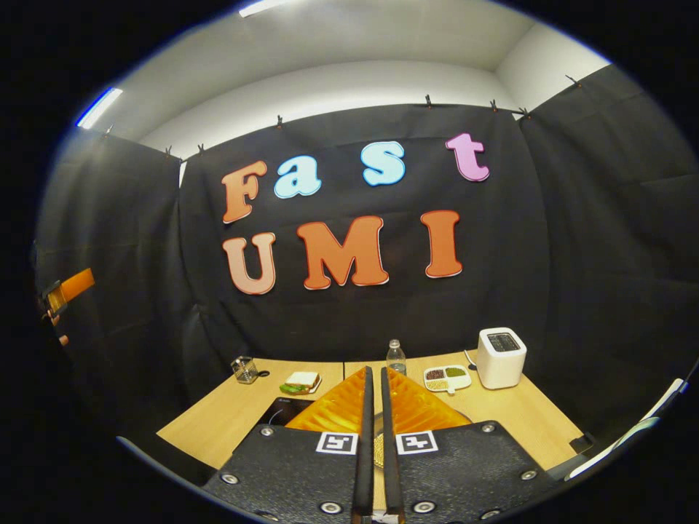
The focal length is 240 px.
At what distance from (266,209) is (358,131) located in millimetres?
597

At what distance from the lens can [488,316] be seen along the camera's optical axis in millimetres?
882

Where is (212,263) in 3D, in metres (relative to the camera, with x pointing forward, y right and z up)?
(1.067, -0.719, -0.002)

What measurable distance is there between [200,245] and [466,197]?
1341mm

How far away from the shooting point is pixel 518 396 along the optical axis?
42.2cm

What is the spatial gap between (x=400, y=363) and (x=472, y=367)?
290mm

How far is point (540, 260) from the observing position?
2.616 feet

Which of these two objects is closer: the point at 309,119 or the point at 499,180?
the point at 499,180

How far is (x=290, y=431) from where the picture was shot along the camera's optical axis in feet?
0.206

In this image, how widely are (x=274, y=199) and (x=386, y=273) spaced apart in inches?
24.81

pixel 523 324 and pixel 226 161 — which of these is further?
pixel 226 161

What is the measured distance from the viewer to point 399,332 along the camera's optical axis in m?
0.951

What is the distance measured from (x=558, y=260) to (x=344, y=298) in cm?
99.7

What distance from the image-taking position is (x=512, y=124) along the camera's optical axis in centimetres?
82.1

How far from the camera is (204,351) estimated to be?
1.023 metres

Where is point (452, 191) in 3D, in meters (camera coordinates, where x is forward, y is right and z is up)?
(0.894, 0.437, 0.353)

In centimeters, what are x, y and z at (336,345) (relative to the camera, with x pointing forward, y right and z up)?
(98.5, -6.3, -42.2)

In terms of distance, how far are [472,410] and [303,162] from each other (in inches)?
48.91

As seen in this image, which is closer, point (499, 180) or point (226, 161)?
point (499, 180)

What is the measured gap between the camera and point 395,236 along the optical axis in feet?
3.069

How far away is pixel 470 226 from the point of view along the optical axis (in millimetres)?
891
